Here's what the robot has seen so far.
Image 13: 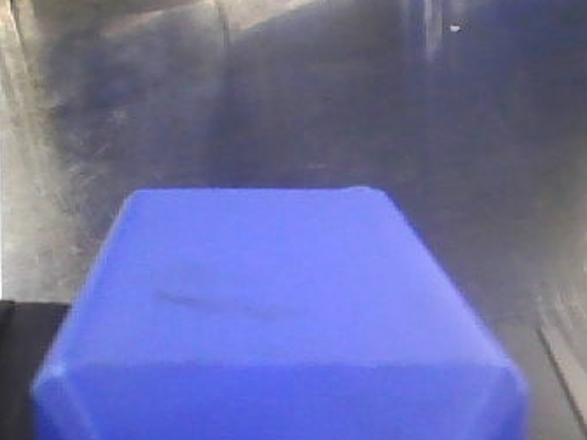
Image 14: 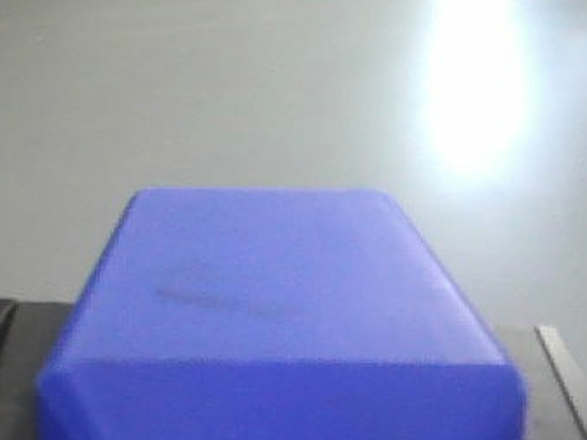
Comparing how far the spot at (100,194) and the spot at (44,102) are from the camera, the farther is the spot at (44,102).
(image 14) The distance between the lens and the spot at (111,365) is 8.0 centimeters.
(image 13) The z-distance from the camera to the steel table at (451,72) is 47.3 centimeters.
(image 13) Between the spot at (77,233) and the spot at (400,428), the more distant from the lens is the spot at (77,233).
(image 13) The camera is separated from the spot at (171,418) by 7.3 centimeters.
